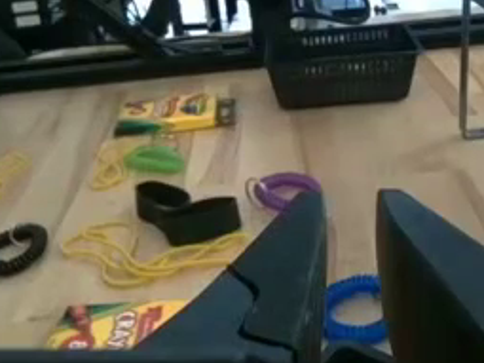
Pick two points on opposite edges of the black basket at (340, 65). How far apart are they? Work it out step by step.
True span ≈ 13.8 cm
Edge pixels: (270, 72), (414, 60)
Span in the image = sqrt((414 - 270)^2 + (72 - 60)^2) = 144 px
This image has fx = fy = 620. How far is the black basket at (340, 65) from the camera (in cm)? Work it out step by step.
Depth = focal length * true span / span in the image = 620 * 13.8 / 144 = 59.4 cm
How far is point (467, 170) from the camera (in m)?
0.48
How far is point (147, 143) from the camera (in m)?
0.57
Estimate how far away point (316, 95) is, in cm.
61.1
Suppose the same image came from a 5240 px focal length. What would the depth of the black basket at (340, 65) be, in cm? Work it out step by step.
Depth = focal length * true span / span in the image = 5240 * 13.8 / 144 = 502.2 cm
